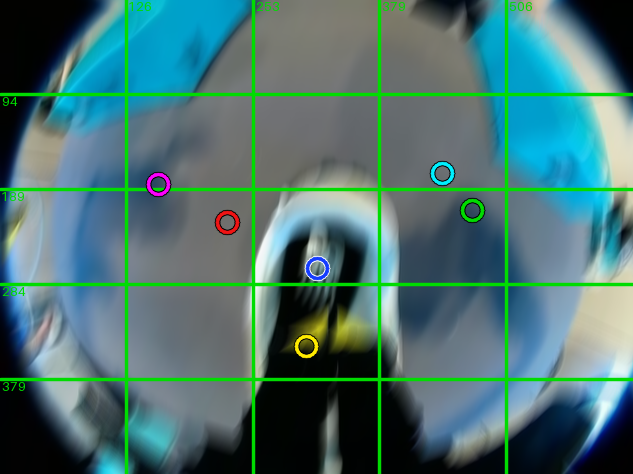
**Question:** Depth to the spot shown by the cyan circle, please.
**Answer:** 0.199 m

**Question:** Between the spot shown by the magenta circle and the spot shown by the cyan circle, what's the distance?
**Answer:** 0.326 m

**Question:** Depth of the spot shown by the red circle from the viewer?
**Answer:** 0.187 m

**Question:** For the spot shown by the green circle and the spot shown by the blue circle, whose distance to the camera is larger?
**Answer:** the spot shown by the green circle

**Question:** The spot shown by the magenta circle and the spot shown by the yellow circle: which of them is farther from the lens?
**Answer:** the spot shown by the magenta circle

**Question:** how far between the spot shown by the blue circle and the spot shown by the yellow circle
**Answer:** 0.076 m

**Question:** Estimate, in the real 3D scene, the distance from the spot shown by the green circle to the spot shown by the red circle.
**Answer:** 0.272 m

